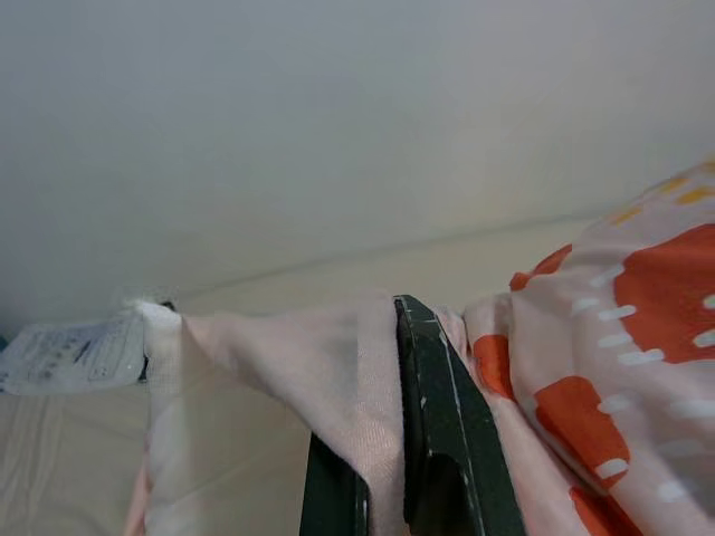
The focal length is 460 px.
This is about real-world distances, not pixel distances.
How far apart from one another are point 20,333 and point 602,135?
3.878 ft

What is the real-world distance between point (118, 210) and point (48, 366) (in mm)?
297

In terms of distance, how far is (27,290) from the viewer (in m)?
0.852

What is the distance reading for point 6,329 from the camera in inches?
34.68

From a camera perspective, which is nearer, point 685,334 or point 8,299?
point 685,334

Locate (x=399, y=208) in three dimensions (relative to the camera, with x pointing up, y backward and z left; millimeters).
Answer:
(115, -879, -71)

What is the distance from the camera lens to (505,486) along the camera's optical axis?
61 millimetres

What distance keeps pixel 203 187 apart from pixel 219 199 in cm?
3.4

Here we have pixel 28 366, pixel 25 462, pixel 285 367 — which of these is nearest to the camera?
pixel 285 367

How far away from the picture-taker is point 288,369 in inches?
3.24

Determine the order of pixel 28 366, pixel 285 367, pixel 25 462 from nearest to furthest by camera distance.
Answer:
pixel 285 367
pixel 25 462
pixel 28 366

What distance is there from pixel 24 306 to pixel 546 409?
3.363 ft

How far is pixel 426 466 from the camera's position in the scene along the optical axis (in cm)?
6.2

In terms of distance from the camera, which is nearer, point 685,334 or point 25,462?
point 685,334

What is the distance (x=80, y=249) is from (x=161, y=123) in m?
0.280

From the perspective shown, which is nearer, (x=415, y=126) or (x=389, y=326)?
(x=389, y=326)

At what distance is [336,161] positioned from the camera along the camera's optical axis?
82.9cm

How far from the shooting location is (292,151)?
814 millimetres

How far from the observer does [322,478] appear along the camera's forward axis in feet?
0.204

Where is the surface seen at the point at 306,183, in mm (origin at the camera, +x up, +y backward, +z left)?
(155, -837, 102)

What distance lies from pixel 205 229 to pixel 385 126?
383mm

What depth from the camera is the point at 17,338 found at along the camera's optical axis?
2.811 ft

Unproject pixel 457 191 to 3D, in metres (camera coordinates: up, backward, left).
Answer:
(0.148, -0.880, -0.184)
